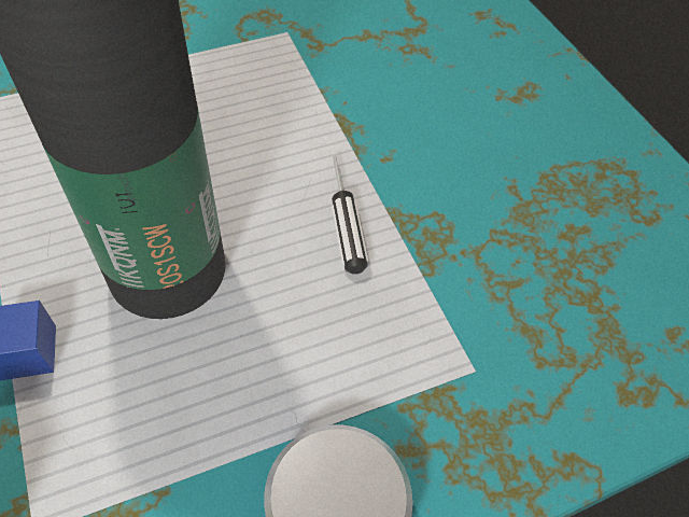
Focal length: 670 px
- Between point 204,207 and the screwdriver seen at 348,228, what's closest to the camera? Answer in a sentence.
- It's point 204,207.
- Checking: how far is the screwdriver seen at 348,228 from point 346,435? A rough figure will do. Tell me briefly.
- Roughly 17 centimeters in a straight line.
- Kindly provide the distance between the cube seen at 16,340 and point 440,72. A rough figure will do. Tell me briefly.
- Somewhere around 44 centimeters.
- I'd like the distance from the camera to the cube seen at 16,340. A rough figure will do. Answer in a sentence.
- It's about 42 centimeters away.
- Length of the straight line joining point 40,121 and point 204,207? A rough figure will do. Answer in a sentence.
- I'd say 12 centimeters.
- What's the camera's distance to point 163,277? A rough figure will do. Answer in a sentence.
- It's roughly 43 centimeters from the lens.
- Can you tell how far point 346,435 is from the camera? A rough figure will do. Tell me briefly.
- Approximately 40 centimeters.
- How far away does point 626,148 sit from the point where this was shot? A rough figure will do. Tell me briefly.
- Close to 59 centimeters.
